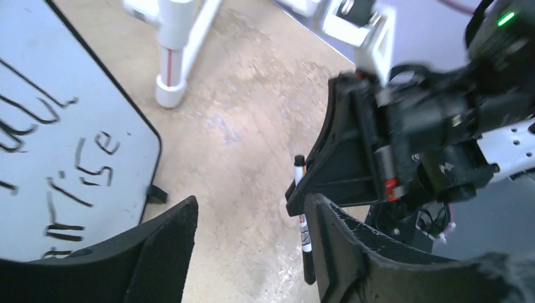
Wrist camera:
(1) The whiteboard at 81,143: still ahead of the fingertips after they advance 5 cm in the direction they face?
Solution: yes
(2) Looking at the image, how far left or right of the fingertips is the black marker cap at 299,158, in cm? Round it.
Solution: 3 cm right
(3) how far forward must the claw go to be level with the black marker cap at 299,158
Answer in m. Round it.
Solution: about 0.08 m
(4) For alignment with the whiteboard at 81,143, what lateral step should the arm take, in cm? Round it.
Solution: 14 cm left
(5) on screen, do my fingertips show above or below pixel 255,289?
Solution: above
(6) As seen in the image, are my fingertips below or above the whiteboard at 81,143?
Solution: below
